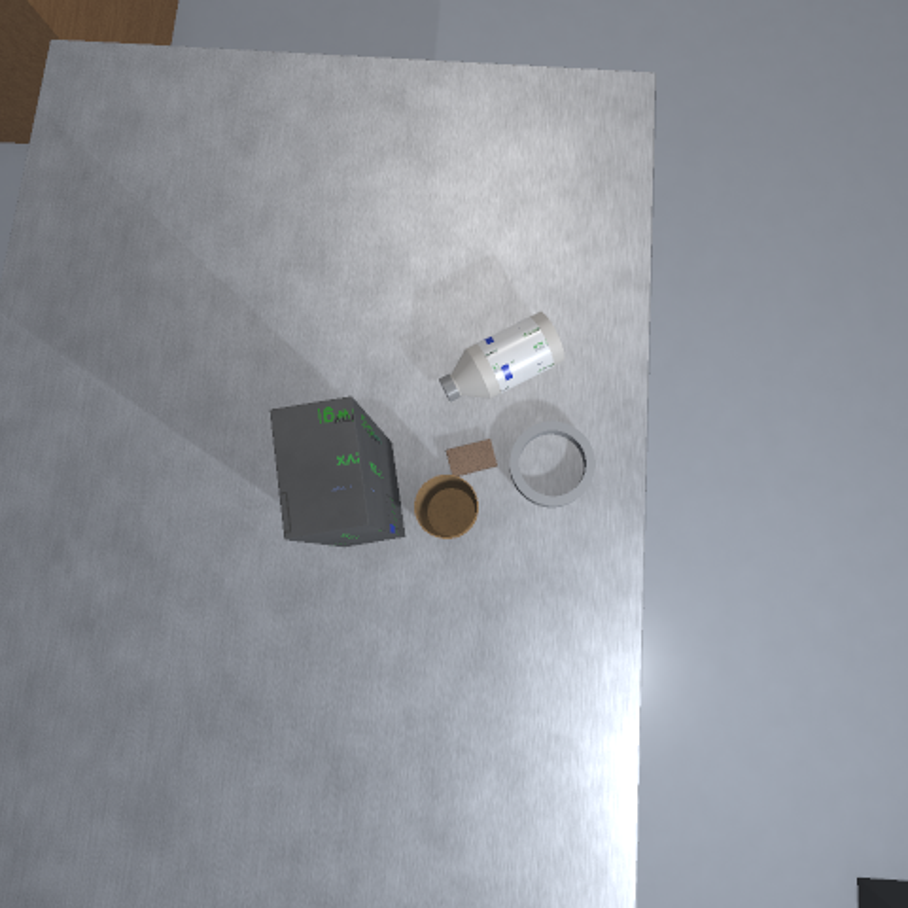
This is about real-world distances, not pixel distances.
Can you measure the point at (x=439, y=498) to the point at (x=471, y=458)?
2.3 inches
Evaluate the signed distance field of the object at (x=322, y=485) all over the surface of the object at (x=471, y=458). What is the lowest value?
2.4 inches
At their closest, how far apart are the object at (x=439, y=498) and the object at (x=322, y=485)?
0.9 inches
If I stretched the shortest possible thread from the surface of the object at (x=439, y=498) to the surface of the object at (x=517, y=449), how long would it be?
1.9 inches
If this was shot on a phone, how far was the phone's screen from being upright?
79 deg
